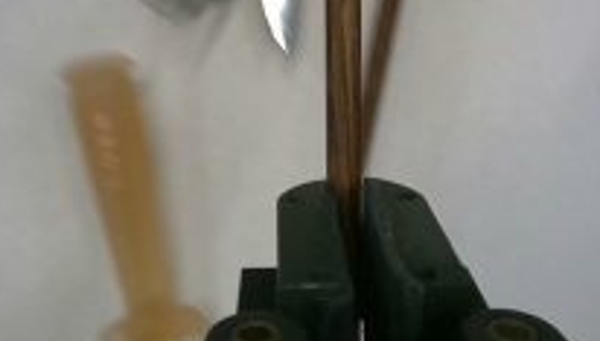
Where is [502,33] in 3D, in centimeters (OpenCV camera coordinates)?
(6.2, -4.2, 19.6)

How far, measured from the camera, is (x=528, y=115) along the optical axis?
19.1 cm

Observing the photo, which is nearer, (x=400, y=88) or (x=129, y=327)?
(x=129, y=327)

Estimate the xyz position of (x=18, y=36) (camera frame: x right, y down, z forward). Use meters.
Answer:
(-0.084, -0.040, 0.188)

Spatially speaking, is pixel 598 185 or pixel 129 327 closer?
pixel 129 327

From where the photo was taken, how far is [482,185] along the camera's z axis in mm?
186

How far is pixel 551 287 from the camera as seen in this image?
0.181 meters

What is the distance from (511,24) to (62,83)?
0.449ft

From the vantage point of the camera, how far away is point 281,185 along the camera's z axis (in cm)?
18.3

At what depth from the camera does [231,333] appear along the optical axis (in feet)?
0.234

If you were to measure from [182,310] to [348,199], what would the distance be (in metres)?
0.086

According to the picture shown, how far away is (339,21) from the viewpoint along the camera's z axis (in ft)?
0.294

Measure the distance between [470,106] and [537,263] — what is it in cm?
5.0

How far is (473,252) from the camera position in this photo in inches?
7.16

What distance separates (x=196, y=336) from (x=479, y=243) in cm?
8.4

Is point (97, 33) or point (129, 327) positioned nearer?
point (129, 327)

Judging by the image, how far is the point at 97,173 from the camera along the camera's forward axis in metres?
0.167
